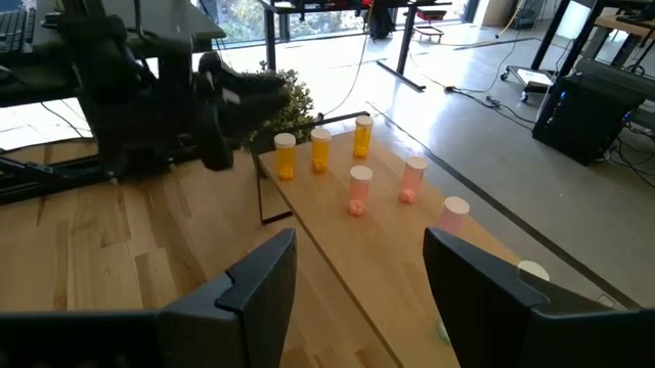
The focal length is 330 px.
If the white cap @ (285,138) were picked up and set down at the light pink bottle @ (455,209), it would have traveled across the image to the right.
Toward the white cap @ (285,138), the light pink bottle @ (455,209) must move in the image in this vertical direction: up.
